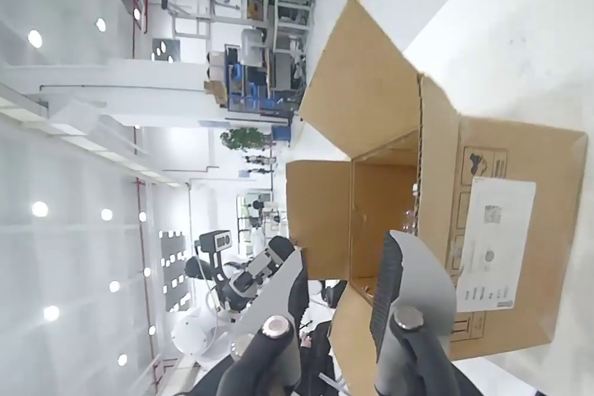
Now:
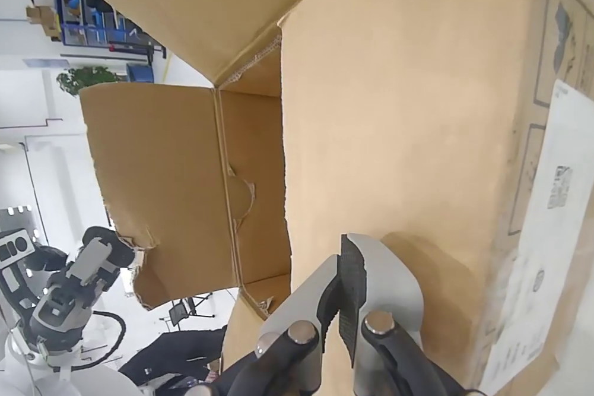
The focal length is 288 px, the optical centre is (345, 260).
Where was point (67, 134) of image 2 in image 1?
[220, 179]
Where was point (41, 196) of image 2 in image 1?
[194, 224]
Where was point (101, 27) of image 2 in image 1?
[256, 97]
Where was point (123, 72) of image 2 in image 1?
[268, 131]
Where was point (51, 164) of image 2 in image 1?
[206, 200]
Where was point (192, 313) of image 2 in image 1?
hidden
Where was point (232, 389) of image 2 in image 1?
on the gripper
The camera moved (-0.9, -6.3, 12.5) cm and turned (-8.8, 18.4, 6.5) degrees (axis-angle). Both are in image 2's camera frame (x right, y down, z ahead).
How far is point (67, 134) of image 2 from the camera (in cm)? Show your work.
Match in image 1: (220, 179)
Lens distortion: too large to triangulate
Depth ≈ 505.4 cm
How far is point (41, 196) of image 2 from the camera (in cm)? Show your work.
Match in image 1: (194, 224)
Lens distortion: too large to triangulate
Depth ≈ 509.8 cm
